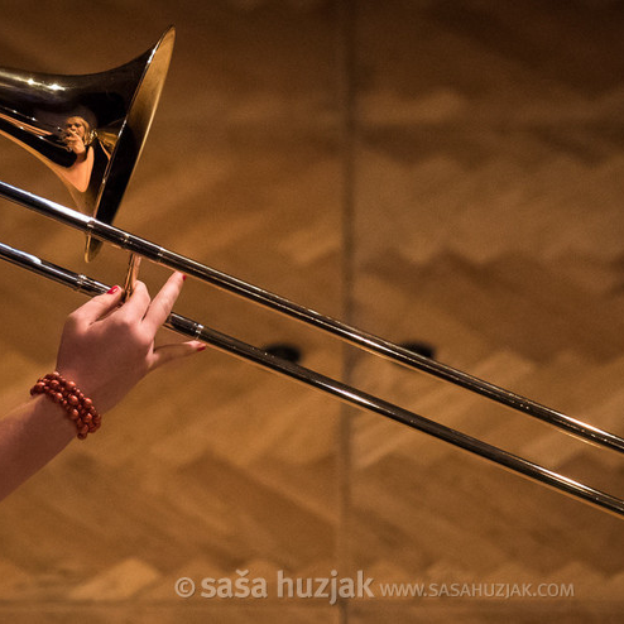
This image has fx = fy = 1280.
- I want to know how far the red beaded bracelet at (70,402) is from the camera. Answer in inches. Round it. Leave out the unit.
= 42
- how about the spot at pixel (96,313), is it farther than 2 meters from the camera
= no
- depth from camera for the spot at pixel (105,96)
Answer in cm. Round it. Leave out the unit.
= 113
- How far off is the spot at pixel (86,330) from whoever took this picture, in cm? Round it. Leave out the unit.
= 109
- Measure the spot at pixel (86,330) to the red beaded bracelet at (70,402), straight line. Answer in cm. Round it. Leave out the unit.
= 6
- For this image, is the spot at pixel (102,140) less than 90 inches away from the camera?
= yes
